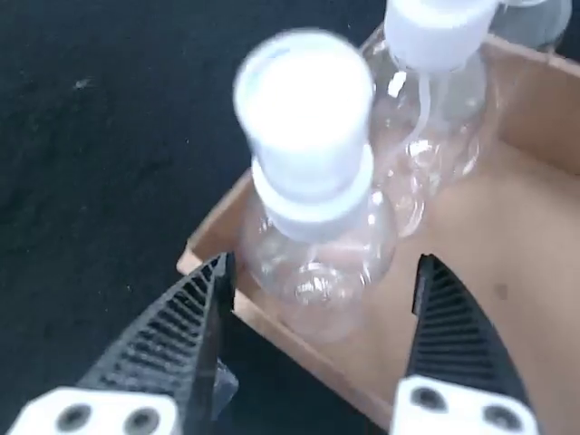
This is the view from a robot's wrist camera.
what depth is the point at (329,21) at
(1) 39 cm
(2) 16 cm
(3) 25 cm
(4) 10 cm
(3) 25 cm
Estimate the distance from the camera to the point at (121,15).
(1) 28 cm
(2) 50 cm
(1) 28 cm
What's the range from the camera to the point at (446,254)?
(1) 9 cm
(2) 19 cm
(2) 19 cm
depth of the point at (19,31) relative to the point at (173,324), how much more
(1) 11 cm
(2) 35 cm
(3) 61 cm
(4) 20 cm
(4) 20 cm
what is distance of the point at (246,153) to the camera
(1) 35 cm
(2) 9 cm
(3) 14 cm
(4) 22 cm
(4) 22 cm
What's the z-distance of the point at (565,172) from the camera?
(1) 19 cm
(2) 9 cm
(1) 19 cm
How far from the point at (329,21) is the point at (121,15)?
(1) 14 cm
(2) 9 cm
(1) 14 cm
